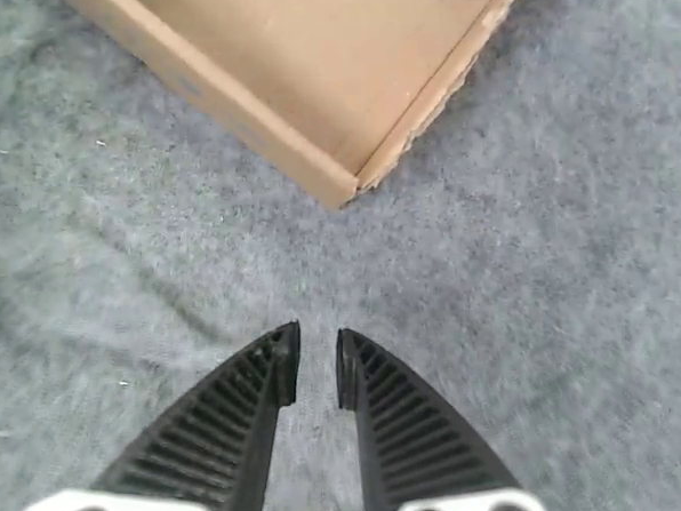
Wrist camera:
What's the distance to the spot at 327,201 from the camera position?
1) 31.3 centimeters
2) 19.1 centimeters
2) 19.1 centimeters
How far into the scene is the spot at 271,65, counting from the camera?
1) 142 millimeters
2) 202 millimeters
2) 202 millimeters
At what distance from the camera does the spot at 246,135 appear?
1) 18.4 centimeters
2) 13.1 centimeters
1) 18.4 centimeters
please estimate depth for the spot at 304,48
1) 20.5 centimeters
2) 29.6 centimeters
1) 20.5 centimeters
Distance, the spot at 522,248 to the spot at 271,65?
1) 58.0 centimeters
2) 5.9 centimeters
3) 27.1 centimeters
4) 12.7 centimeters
4) 12.7 centimeters
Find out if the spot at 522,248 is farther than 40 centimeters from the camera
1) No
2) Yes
1) No
